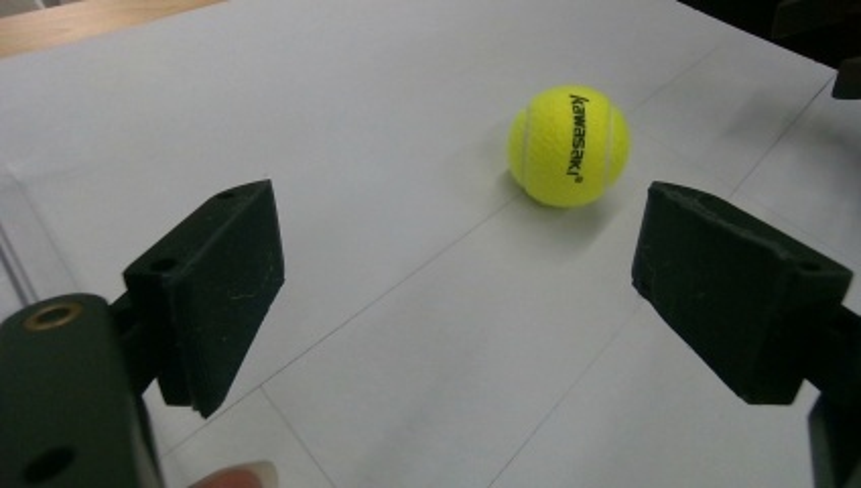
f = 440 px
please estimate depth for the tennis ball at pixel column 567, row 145 ~220 millimeters
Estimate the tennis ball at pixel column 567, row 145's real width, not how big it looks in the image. ~62 millimeters
